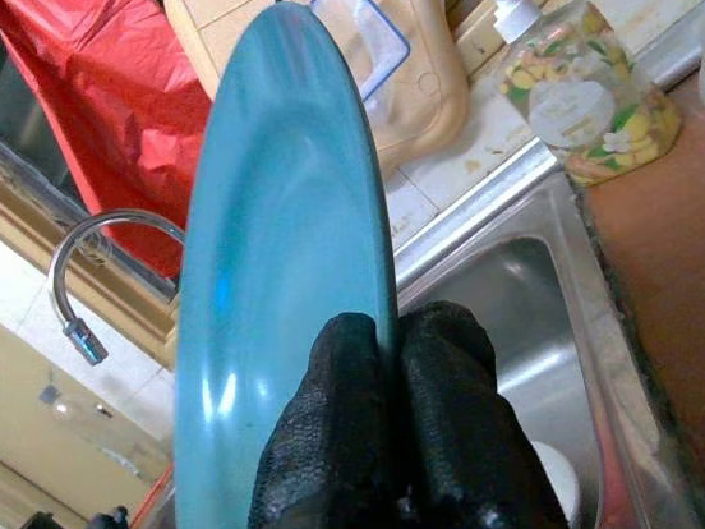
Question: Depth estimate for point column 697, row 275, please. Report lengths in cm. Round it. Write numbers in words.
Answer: Twenty-seven centimetres.

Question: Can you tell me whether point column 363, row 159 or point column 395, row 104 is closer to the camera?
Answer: Point column 363, row 159.

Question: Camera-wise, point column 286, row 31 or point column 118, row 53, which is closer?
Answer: Point column 286, row 31.

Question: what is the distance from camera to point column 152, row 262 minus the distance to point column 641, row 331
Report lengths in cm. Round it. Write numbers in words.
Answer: Forty-five centimetres.

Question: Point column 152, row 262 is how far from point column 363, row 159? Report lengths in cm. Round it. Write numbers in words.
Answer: Sixty-nine centimetres.

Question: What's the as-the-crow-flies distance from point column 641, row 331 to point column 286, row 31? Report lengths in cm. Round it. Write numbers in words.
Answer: Twenty-three centimetres.

